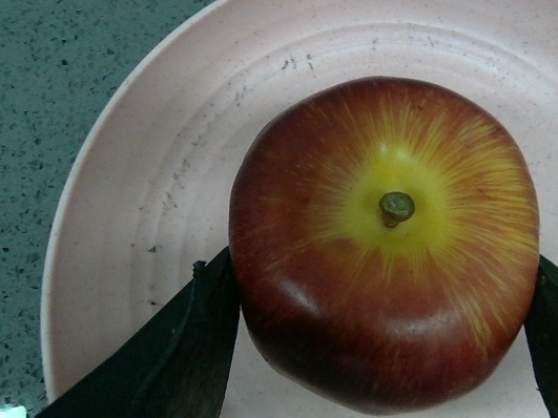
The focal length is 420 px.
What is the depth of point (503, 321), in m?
0.080
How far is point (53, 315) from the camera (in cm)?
11.6
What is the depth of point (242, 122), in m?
0.154
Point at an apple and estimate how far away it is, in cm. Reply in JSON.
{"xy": [384, 223], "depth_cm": 8.2}
